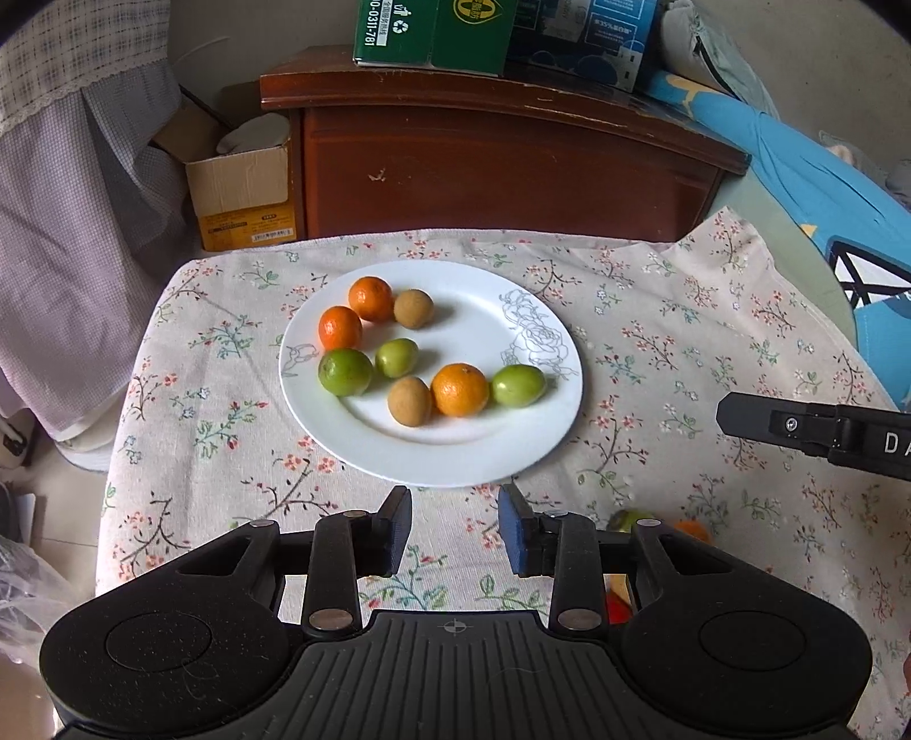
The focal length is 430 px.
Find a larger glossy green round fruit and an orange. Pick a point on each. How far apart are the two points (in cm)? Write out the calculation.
Larger glossy green round fruit: pixel (346, 371), depth ≈ 24.5 cm
Orange: pixel (460, 386), depth ≈ 24.8 cm
Difference across the image ≈ 6.8 cm
Depth difference = 24.8 - 24.5 = 0.3 cm
Total distance = √(difference across the image² + depth difference²) = √(6.8² + 0.3²) = 6.8 cm
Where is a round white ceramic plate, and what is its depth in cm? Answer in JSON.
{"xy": [488, 322], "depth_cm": 32.7}
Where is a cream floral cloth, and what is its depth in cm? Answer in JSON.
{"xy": [672, 327], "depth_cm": 36.8}
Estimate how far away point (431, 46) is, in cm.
23.9
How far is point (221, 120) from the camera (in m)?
0.53
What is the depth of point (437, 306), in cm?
33.0
